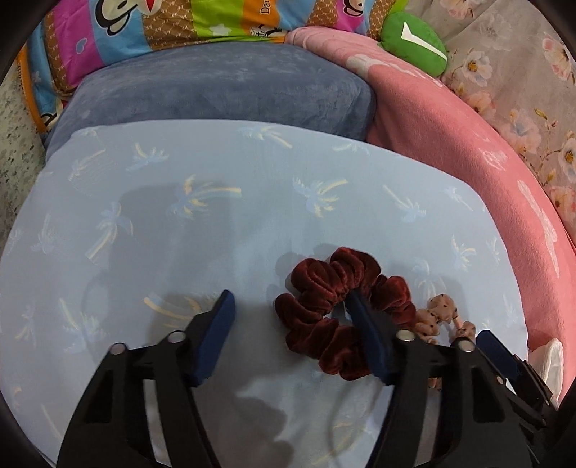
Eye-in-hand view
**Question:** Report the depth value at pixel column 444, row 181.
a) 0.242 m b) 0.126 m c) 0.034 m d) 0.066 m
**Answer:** a

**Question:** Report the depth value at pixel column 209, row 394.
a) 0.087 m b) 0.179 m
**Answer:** a

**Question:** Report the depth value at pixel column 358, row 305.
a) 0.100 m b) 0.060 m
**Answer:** a

